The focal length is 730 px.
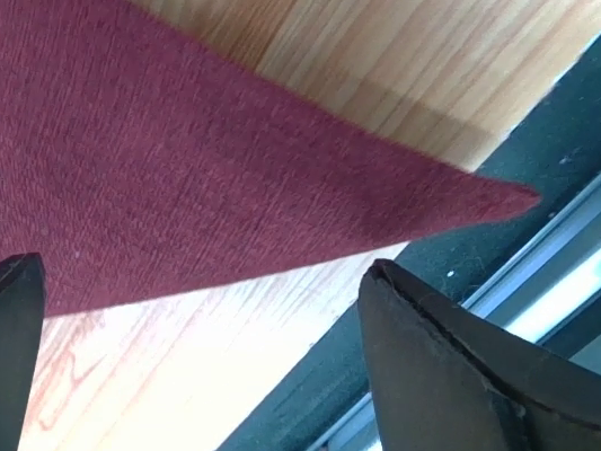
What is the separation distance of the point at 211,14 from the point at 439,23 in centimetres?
4.7

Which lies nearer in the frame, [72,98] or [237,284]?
[72,98]

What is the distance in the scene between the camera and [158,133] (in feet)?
0.539

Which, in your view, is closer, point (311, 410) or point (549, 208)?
point (549, 208)

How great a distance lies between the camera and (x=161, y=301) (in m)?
0.198

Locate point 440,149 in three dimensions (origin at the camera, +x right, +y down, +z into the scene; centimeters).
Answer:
(3.1, -1.8, 17.1)

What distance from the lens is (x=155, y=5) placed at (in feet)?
0.480

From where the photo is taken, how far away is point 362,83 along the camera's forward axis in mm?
160

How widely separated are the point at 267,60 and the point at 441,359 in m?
0.080

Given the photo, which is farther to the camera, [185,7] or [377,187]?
[377,187]

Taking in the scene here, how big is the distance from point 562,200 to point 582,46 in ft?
0.191

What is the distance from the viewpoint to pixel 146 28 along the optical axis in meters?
0.147

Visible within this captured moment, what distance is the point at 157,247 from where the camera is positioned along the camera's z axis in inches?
7.20

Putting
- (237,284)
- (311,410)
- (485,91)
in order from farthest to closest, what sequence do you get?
(311,410) > (237,284) > (485,91)

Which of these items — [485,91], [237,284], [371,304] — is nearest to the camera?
[371,304]

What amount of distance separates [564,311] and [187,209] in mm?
105

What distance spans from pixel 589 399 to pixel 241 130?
0.328 feet

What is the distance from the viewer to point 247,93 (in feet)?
0.514

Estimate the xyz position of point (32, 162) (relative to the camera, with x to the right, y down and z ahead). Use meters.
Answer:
(-0.065, -0.015, 0.168)

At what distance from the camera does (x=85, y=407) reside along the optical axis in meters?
0.226

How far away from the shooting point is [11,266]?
134mm

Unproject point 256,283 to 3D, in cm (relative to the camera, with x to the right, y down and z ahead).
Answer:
(-1.2, 1.5, 19.4)

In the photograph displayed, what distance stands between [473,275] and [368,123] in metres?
0.075
